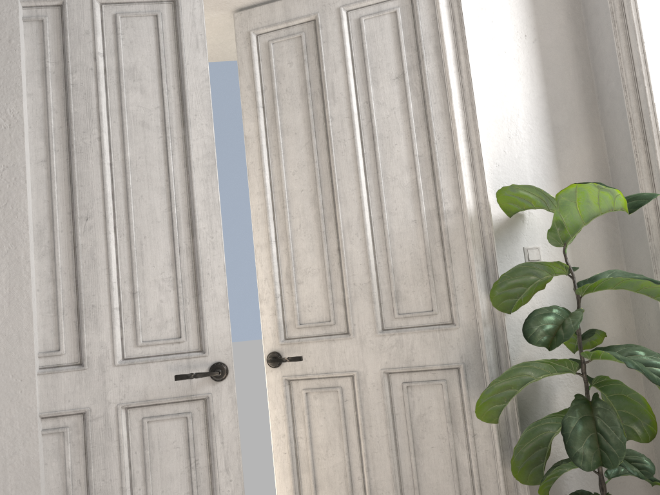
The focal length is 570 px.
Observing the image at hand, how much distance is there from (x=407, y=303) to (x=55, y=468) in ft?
5.36

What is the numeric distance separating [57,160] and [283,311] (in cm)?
122

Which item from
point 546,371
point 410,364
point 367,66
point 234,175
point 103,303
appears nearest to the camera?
point 546,371

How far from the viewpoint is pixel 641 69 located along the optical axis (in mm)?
2354

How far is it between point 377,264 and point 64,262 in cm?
137

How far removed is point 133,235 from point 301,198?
83cm

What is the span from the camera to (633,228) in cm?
252

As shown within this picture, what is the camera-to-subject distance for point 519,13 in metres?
2.71

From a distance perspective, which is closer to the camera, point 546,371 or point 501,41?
point 546,371

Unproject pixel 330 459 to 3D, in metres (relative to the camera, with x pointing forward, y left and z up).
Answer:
(2.70, 0.00, -0.98)

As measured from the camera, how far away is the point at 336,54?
2.82 metres

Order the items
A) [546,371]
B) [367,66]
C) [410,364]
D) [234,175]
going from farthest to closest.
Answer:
[234,175] > [367,66] > [410,364] > [546,371]

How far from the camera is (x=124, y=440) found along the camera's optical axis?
2.34 meters

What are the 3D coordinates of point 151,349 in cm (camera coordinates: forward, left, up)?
(240, 75, -41)

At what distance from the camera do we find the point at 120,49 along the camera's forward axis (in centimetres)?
254

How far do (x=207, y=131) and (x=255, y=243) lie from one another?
2.06ft

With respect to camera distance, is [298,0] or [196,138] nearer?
[196,138]

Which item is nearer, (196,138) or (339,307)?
(196,138)

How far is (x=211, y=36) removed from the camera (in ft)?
10.7

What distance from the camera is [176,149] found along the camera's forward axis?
2.52 m

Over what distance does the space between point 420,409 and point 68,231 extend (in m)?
1.73

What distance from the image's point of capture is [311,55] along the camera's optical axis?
288 centimetres

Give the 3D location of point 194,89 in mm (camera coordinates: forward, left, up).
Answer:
(2535, 599, 721)
